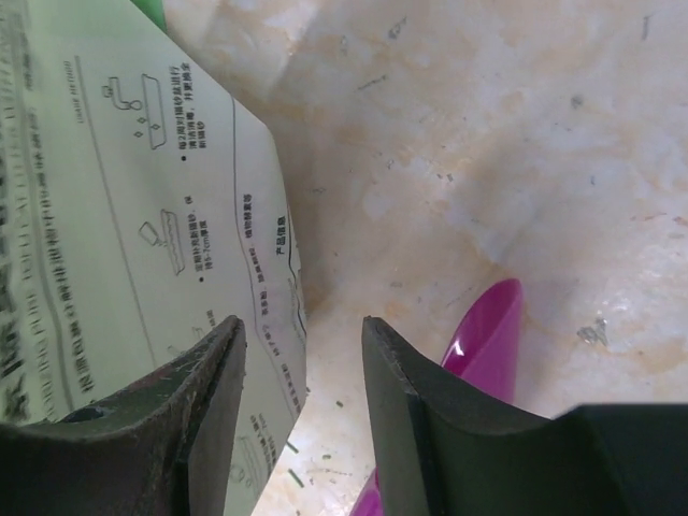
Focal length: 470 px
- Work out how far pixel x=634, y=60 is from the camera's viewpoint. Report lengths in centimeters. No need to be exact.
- 17 cm
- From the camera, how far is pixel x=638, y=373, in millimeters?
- 200 mm
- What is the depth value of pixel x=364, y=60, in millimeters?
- 210 mm
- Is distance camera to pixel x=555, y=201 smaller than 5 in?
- No
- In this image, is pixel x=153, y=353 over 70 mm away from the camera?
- Yes
